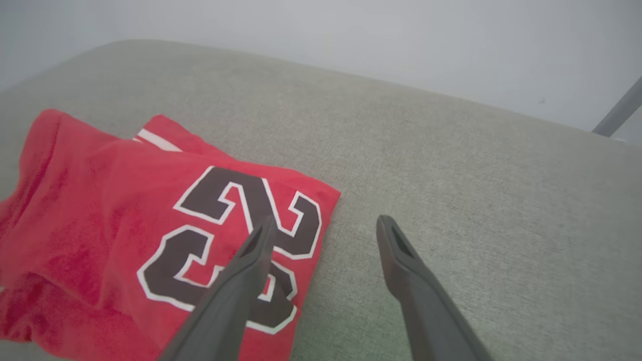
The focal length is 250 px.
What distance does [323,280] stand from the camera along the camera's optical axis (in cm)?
16.7

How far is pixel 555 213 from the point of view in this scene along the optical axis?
0.657 ft

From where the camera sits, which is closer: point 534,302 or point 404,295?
point 404,295

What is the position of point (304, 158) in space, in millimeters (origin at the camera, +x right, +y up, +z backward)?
(-15, 20, -240)

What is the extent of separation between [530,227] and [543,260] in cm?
2.8

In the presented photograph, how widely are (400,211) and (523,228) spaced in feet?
0.314

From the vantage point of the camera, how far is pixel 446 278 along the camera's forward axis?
6.55 inches

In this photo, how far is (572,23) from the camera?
1.046 feet

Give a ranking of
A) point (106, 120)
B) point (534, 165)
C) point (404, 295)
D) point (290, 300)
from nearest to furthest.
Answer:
point (404, 295) → point (290, 300) → point (534, 165) → point (106, 120)

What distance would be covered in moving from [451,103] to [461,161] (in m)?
0.129

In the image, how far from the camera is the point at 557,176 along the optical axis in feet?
0.762

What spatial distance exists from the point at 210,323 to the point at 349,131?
0.237 meters

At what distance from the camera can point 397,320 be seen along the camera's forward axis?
0.152m

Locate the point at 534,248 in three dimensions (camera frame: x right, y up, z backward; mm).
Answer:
(160, -52, -179)

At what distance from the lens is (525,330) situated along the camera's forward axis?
0.478ft

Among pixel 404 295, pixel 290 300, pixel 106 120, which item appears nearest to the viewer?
pixel 404 295

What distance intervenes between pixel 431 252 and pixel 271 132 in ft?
0.633

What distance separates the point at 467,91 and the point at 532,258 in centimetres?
36.7

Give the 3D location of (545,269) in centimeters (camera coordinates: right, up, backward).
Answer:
(15.9, -6.5, -16.9)

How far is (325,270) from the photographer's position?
171mm

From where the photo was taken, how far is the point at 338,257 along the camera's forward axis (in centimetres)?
17.6

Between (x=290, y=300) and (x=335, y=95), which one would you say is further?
(x=335, y=95)

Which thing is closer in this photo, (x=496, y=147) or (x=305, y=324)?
(x=305, y=324)
